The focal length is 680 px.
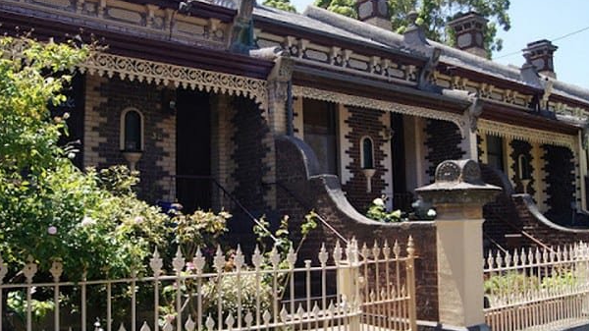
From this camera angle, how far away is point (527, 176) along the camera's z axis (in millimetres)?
18992

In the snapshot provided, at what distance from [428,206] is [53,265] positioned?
8.06 m

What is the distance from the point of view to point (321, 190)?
9919 mm

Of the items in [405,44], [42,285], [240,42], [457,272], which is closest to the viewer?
[42,285]

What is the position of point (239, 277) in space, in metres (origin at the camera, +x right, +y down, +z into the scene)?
(-0.45, 0.90, 5.47)

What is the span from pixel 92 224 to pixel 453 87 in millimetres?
15053

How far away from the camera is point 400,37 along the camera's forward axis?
784 inches

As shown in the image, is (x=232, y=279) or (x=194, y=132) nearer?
(x=232, y=279)

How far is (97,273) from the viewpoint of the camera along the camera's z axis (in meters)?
4.85

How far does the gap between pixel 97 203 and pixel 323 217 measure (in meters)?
5.22

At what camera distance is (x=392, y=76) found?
54.1 feet

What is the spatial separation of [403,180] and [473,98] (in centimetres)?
266

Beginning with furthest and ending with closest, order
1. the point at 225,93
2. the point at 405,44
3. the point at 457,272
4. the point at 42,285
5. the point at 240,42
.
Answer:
the point at 405,44 → the point at 240,42 → the point at 225,93 → the point at 457,272 → the point at 42,285

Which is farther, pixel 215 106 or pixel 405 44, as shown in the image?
pixel 405 44

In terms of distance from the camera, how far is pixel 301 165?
10.4 m

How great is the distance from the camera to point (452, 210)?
289 inches

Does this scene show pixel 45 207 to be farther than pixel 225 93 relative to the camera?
No

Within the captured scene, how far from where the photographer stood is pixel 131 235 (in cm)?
669

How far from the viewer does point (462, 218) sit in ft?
23.8

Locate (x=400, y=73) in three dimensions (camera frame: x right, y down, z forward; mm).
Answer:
(2622, -2294, 16745)

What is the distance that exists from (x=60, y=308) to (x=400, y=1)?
33733mm

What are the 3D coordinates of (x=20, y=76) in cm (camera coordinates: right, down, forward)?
(-191, -62, 467)

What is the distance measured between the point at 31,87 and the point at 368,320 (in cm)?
423
